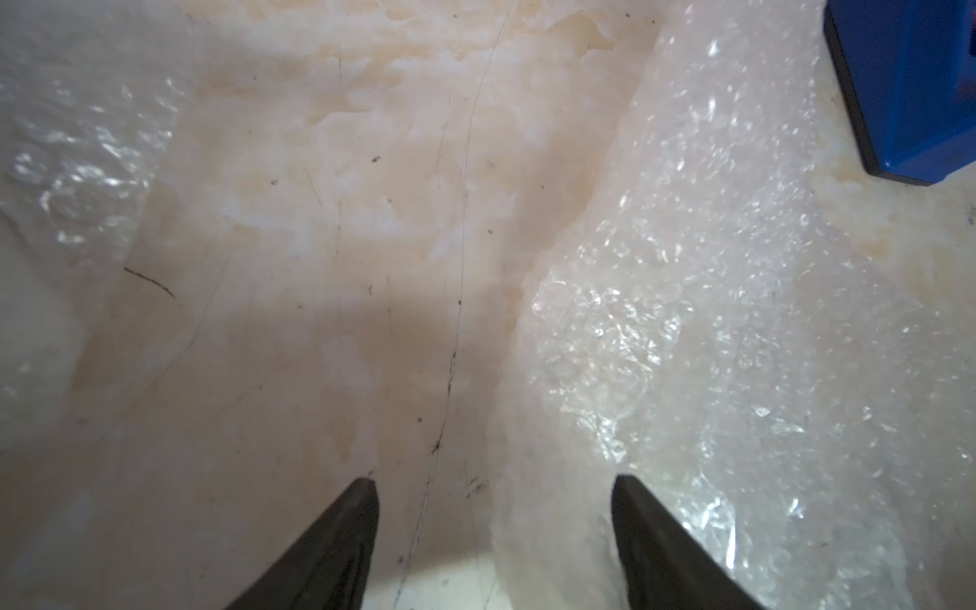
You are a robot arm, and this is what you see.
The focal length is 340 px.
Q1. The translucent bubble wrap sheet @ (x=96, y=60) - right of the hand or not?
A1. no

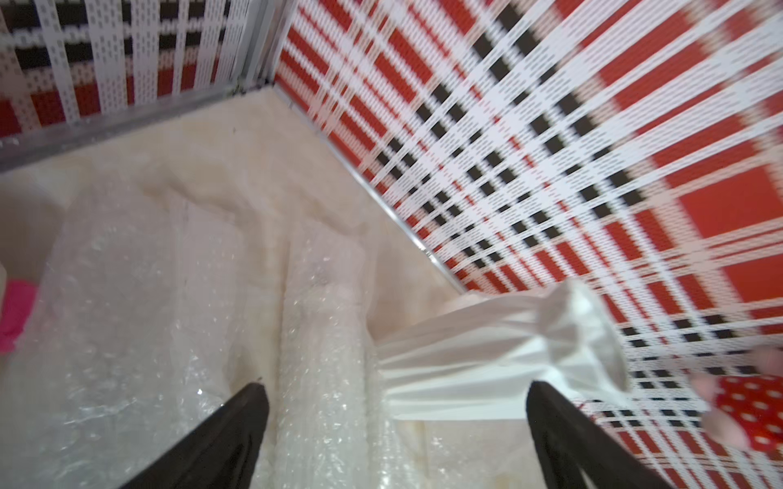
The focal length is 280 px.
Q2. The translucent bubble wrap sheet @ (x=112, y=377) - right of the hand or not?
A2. no

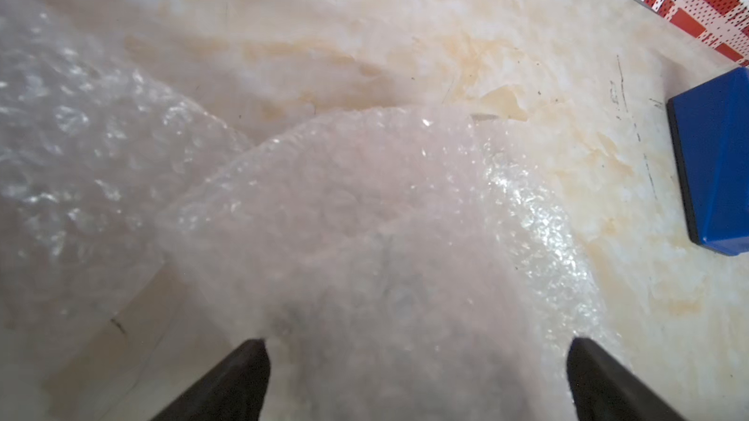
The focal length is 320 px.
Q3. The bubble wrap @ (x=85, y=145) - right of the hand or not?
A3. no

